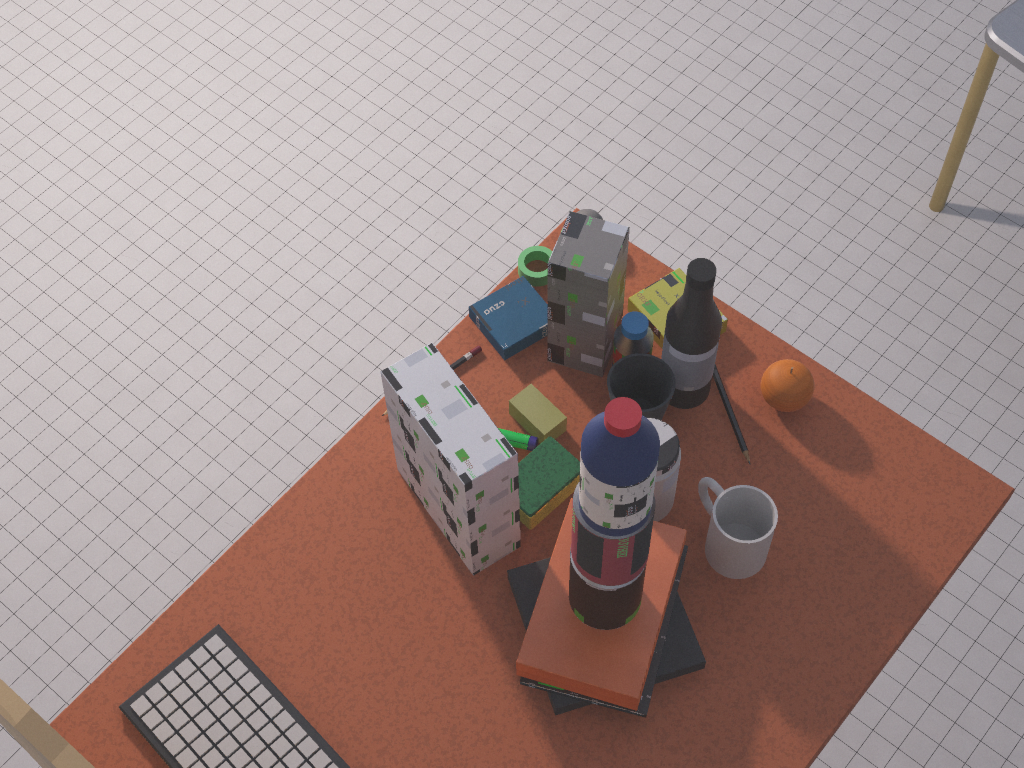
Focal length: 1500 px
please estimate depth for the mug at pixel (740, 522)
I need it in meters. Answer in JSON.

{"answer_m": 1.64}

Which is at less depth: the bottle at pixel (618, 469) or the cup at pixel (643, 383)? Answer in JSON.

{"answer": "bottle"}

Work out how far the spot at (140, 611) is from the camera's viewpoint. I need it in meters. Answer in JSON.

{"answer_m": 2.44}

